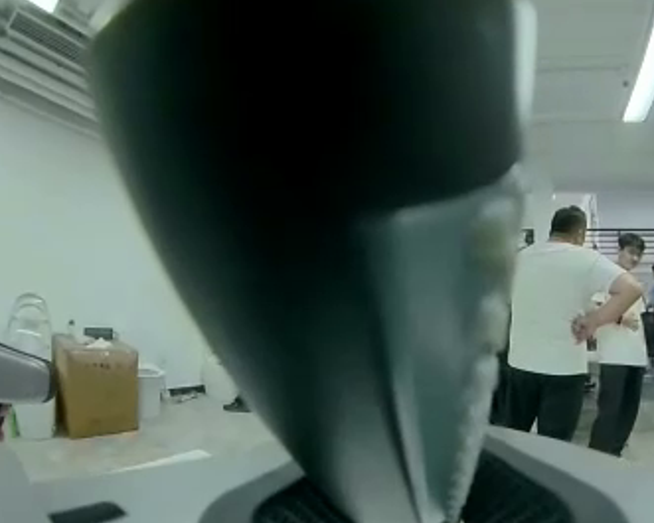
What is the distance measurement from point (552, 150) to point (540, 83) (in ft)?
3.444

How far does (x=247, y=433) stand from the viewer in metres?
2.506

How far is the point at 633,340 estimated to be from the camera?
48.99 inches

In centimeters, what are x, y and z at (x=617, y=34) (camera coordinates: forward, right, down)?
(106.9, 172.4, -157.0)

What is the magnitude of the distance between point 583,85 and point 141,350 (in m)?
4.915

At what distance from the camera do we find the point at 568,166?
2.440 m

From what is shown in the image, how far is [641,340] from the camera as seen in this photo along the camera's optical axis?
1.236 meters

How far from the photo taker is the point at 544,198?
2.595 meters

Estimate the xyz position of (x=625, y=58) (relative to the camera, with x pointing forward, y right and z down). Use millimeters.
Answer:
(1184, 1941, -1530)

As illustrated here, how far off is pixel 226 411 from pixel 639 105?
4527mm

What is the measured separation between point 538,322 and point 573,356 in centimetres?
23.4

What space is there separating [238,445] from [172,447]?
1.680 feet

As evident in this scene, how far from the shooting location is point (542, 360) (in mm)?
1074

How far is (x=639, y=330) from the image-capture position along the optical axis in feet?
4.114

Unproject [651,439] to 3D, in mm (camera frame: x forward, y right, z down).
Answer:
(1357, 2748, 1624)

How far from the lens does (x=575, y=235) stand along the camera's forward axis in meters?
1.119

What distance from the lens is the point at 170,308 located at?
3.514 metres
